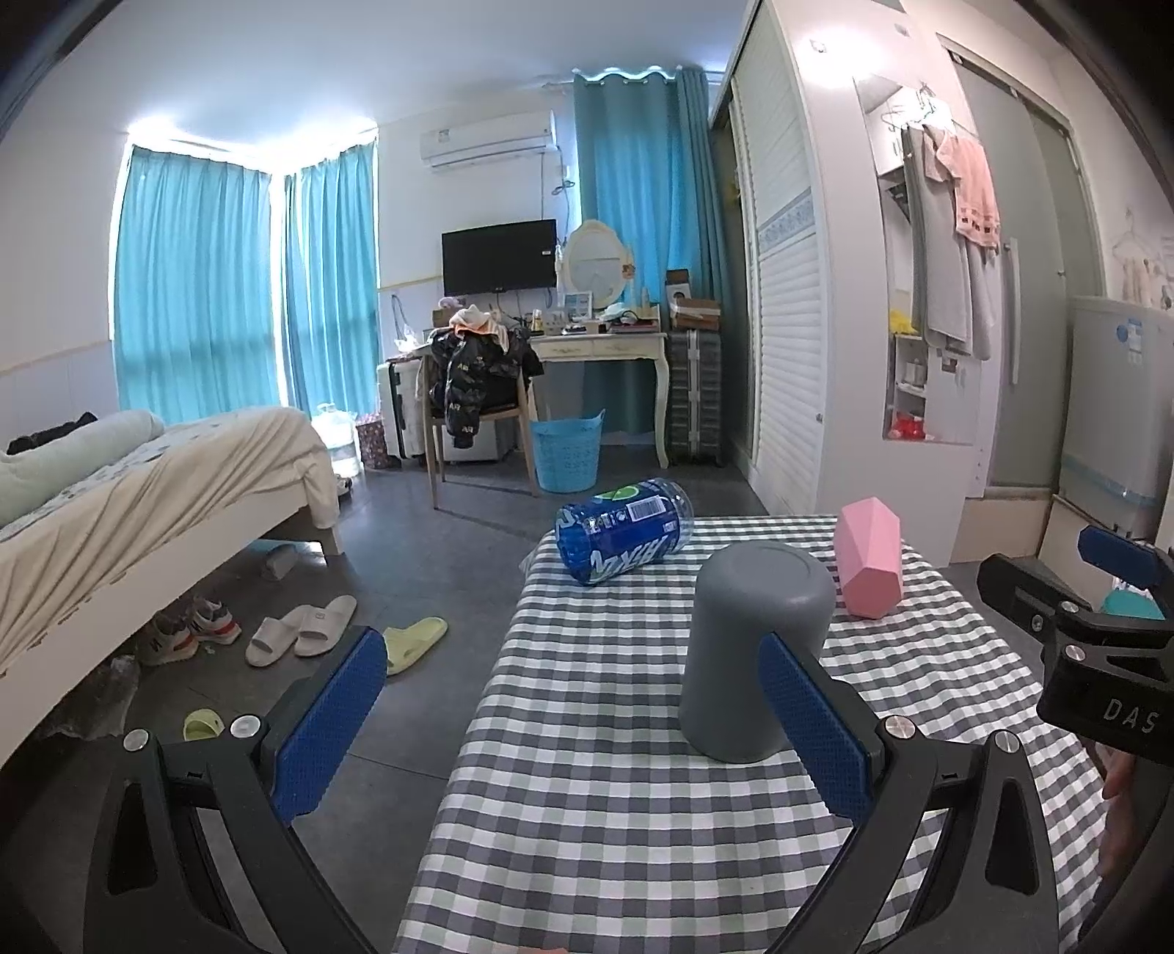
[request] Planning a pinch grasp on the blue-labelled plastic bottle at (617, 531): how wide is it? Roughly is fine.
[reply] 3 inches.
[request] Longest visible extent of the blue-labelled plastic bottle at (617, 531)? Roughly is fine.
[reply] 5 inches.
